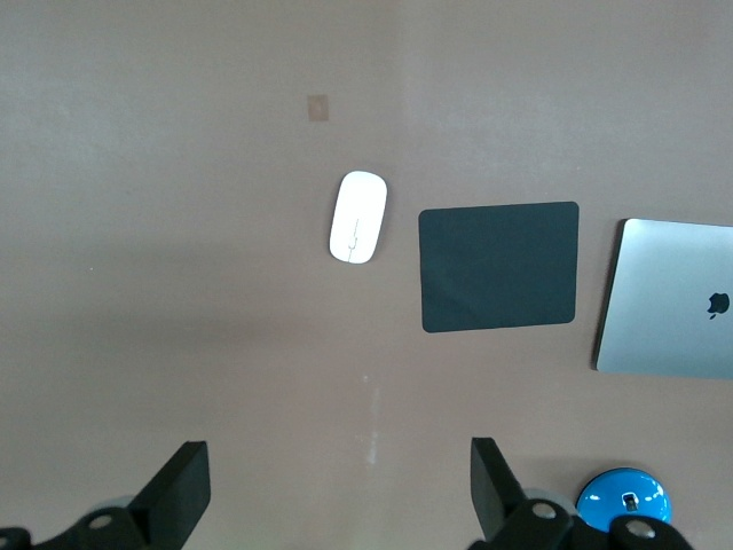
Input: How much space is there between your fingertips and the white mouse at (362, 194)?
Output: roughly 41.4 centimetres
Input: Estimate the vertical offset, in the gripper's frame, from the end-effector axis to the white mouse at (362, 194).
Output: 13.3 centimetres up
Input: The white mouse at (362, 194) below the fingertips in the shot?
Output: no
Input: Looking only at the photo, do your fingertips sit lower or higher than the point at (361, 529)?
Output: higher
